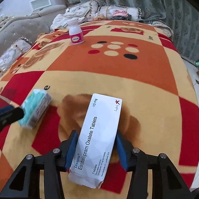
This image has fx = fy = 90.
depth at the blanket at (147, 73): 17.6 centimetres
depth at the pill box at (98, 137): 9.3 centimetres
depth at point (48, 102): 15.0 centimetres
